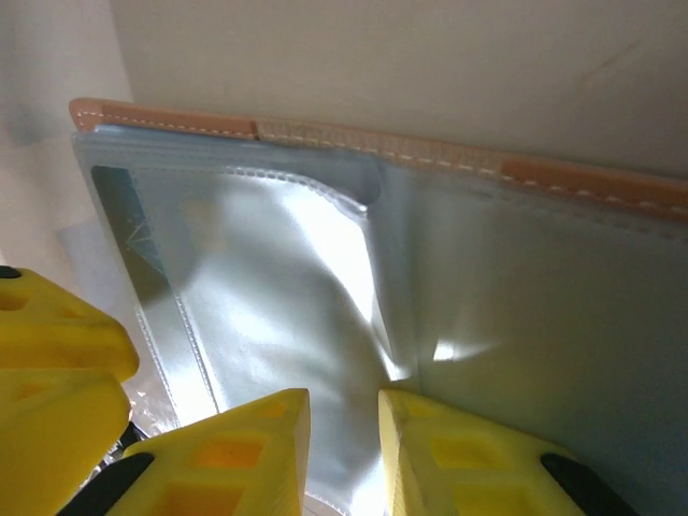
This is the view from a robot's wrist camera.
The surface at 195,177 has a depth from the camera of 0.086 meters.
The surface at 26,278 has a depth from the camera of 0.112 meters.
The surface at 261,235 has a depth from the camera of 0.083 meters.
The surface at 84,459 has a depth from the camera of 0.084 meters.
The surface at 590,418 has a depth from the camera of 0.063 meters.
